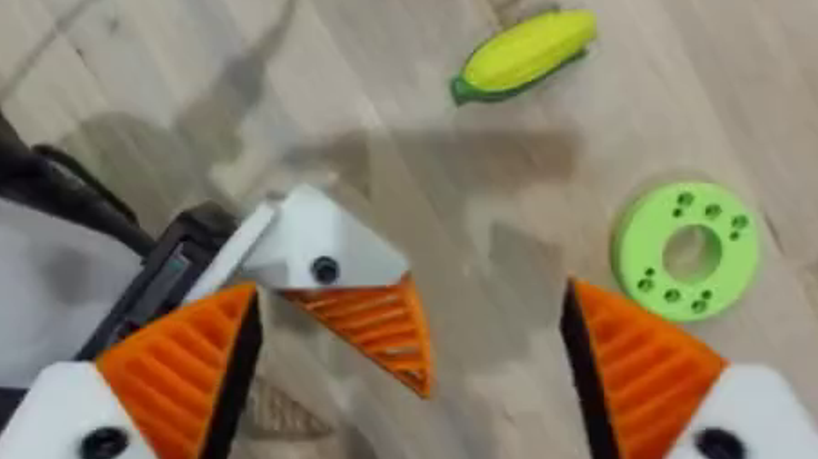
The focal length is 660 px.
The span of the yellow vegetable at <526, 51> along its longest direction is 9.4 cm.
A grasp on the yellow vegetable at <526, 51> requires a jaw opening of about 3.4 cm.
